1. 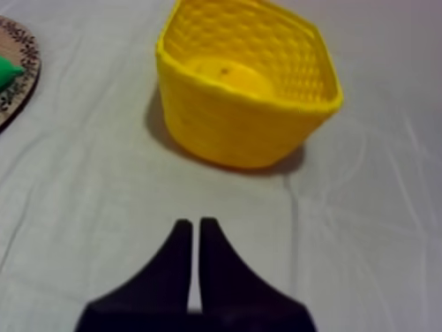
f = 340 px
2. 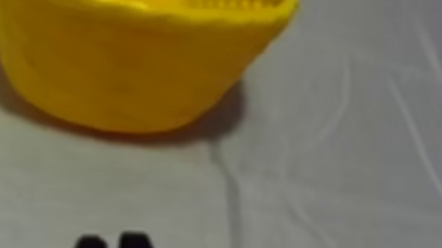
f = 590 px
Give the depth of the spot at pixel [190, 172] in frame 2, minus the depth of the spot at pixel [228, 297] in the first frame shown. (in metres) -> 0.267 m.
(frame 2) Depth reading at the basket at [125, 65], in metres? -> 0.290 m.
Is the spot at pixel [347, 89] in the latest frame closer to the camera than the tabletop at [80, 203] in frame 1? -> No.
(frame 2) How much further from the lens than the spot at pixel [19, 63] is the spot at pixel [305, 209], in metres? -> 0.057 m.
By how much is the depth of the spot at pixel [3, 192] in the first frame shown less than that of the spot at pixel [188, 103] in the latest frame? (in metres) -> 0.075 m.
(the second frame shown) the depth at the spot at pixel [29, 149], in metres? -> 0.313 m.
